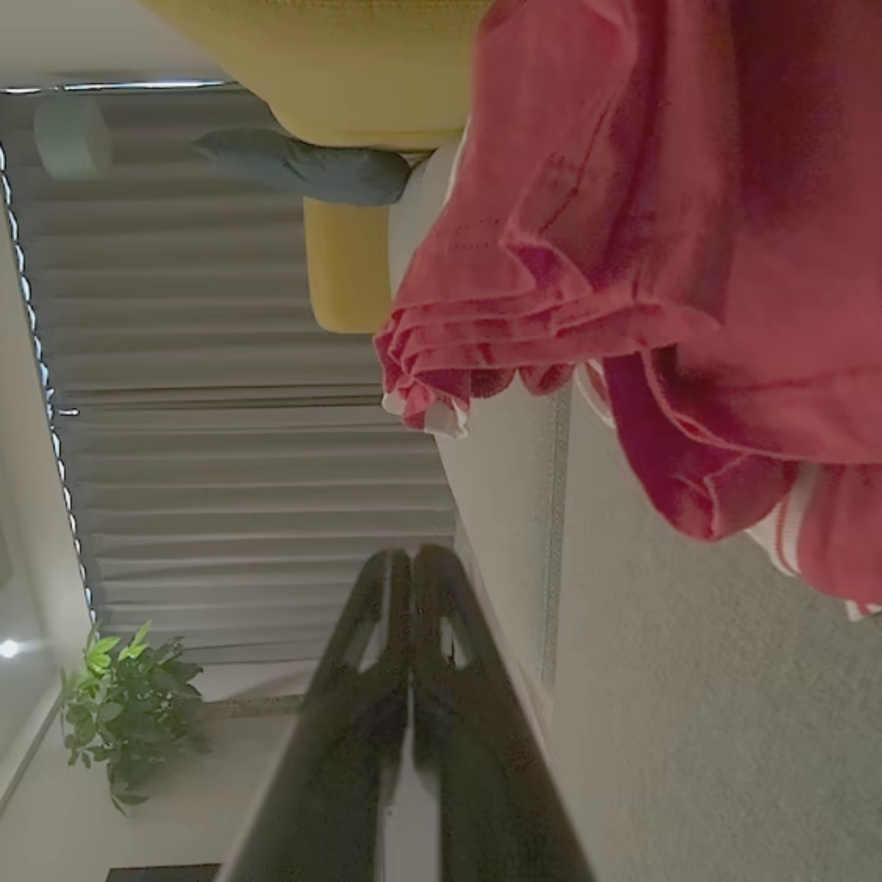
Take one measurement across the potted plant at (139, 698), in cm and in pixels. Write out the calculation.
Physical size ≈ 64.9 cm
Endpoints: (71, 752), (185, 662)
Size in the image = sqrt((185 - 71)^2 + (752 - 662)^2) = 145 px
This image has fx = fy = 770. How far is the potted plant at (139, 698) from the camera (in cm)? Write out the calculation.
Depth = focal length * physical size / size in the image = 770 * 64.9 / 145 = 344.6 cm
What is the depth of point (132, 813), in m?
3.43
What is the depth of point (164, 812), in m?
3.44
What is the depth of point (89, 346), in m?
3.77
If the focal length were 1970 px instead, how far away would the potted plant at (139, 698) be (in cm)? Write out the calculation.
Depth = focal length * physical size / size in the image = 1970 * 64.9 / 145 = 881.7 cm
